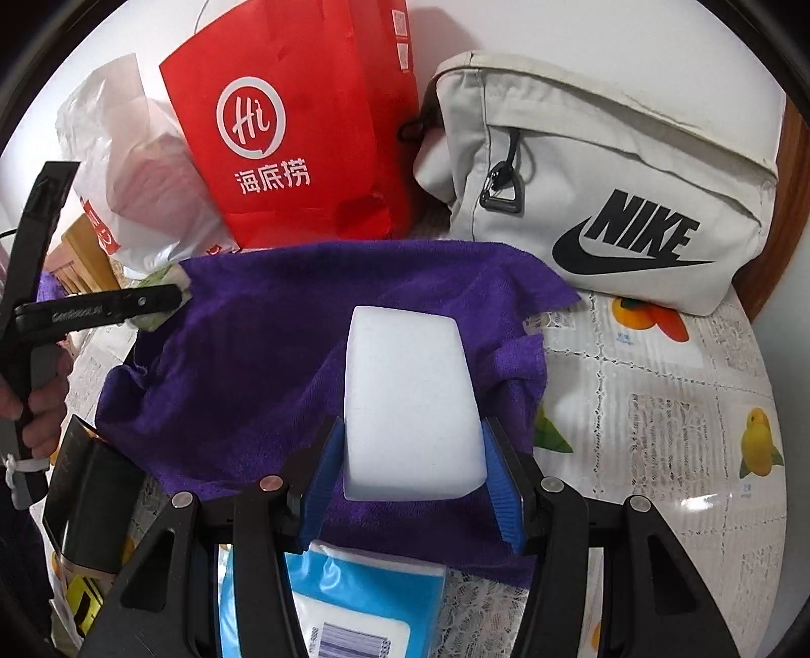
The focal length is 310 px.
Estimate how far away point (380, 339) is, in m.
0.140
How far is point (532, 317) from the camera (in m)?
0.224
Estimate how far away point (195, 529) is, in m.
0.053
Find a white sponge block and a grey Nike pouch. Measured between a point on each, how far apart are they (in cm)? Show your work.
White sponge block: at (414, 442), depth ≈ 10.8 cm
Grey Nike pouch: at (544, 161), depth ≈ 17.2 cm
Offset across the image ≈ 18.3 cm
Depth offset = 17.2 - 10.8 = 6.4 cm
Total distance = √(offset across the image² + depth offset²) = √(18.3² + 6.4²) = 19.4 cm
